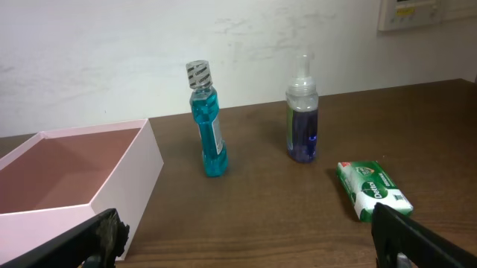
**Question:** lateral delta fingertips to the blue mouthwash bottle at (204,101)
Measure in inches.
**Answer:** Left: 1.8 inches.

**Question:** Quick check: fingertips to the cap at (197,67), along the approach axis, how far? Measure in inches.
**Answer:** Roughly 10.1 inches.

**Question:** how far to strafe and how far to raise or lower to aim at the cap at (197,67)
Measure in inches.
**Answer:** Left: 2.1 inches; up: 0.7 inches.

**Question:** how much further does the gripper need to advance to be level with the blue mouthwash bottle at (204,101)
Measure in inches.
**Answer:** Roughly 9.6 inches.

**Question:** Is the separation between the green Dettol pack and the tool tip below 4.6 inches?
**Answer:** No.

